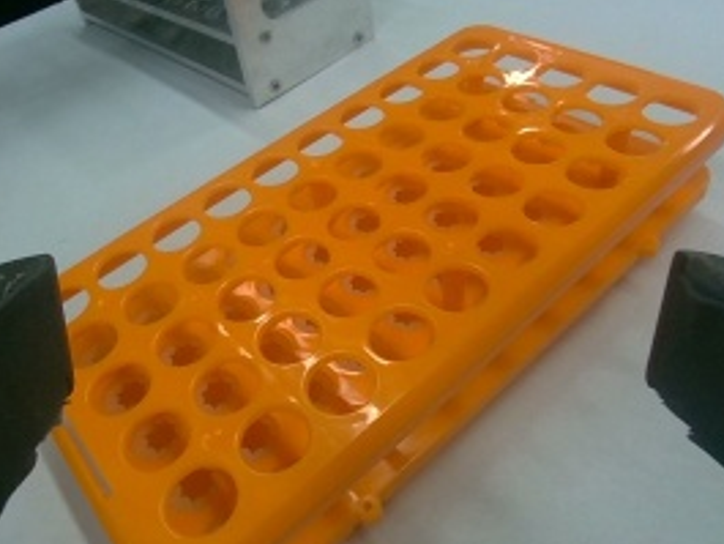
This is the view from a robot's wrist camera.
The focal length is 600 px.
So which is further, the surface at column 657, row 403 or the surface at column 258, row 359?
surface at column 657, row 403
So how far away from us is the surface at column 219, row 200 in this picture (millimeters)? No need to be exact. Just the number.
226
How far is the surface at column 258, row 359 away from the surface at column 605, row 389 (millimeters)? No need to be exact. Just the number.
116
how far away is the surface at column 657, row 403 from the surface at column 1, row 200
Report lengths in millimeters. No need to be exact. Just the number.
333
Calculate the distance from the surface at column 219, row 200 to the surface at column 162, row 457. Report lengths in millimeters. No need to be exact. Just the number.
106
How far away does the surface at column 471, row 102 sit from the point where this was shot (millimeters)? No need to be exact. Just the number.
238
Check whether the surface at column 162, row 457 lies at a greater depth than the surface at column 1, row 200. Answer yes or no.
no
